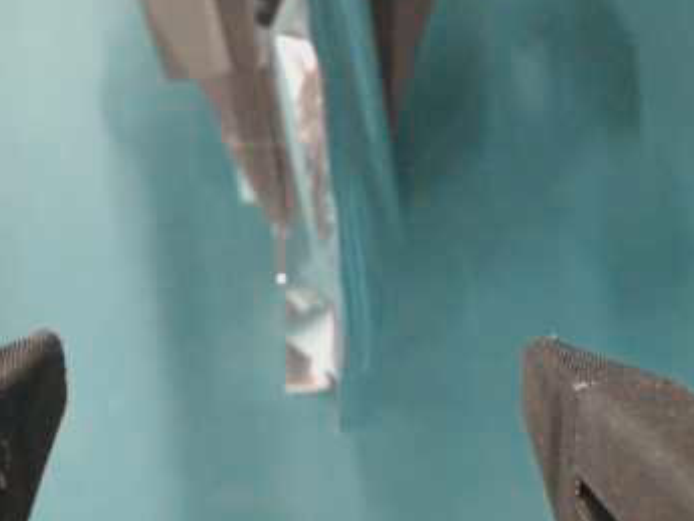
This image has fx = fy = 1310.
| further back: pixel [67, 51] or the bag @ [328, 204] | pixel [67, 51] |
| straight-line distance pixel [495, 234] to the bag @ [328, 204] (mm) | 157 |
| pixel [642, 513] compared to pixel [425, 332], nearer | pixel [642, 513] |
| pixel [580, 101] distance to camera (mm) | 413 |
